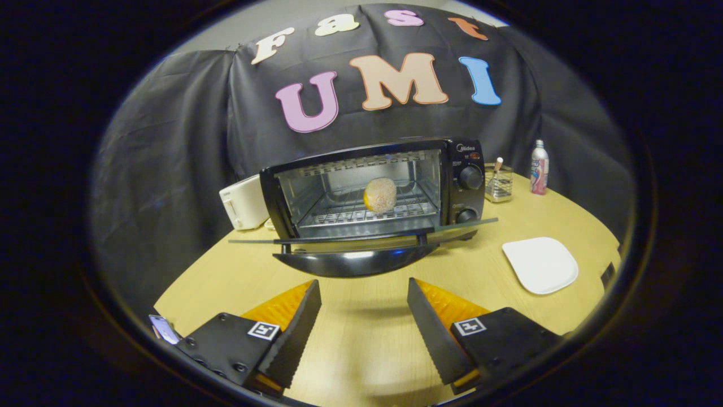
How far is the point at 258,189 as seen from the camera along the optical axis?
0.51 metres

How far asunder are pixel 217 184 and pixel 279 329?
98.0 centimetres

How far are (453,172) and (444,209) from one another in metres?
0.07

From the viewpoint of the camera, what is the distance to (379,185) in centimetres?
28.8

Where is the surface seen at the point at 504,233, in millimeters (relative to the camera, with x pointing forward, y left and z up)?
(299, -284, -52)

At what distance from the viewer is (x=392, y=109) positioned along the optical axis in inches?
24.35

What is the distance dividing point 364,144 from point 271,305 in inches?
28.57

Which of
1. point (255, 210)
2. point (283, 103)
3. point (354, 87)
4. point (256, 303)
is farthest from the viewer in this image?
point (283, 103)

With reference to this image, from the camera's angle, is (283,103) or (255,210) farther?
(283,103)

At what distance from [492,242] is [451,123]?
593 mm

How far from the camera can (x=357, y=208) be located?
0.42 meters

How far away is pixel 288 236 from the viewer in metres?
0.30

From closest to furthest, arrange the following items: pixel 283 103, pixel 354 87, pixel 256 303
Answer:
1. pixel 256 303
2. pixel 354 87
3. pixel 283 103

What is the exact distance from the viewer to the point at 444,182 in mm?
249

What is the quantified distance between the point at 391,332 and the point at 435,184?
0.25 meters

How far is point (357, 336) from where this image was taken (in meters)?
0.17

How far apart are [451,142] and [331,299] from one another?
0.30 m

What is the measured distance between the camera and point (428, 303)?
0.10m

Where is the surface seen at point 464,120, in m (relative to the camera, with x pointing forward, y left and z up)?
(0.601, -0.407, 0.433)

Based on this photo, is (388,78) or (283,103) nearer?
(388,78)

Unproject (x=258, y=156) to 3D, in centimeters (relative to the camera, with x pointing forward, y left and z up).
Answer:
(78.0, 53.7, 31.1)

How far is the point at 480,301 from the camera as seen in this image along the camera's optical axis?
7.19 inches

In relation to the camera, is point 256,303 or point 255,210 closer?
point 256,303
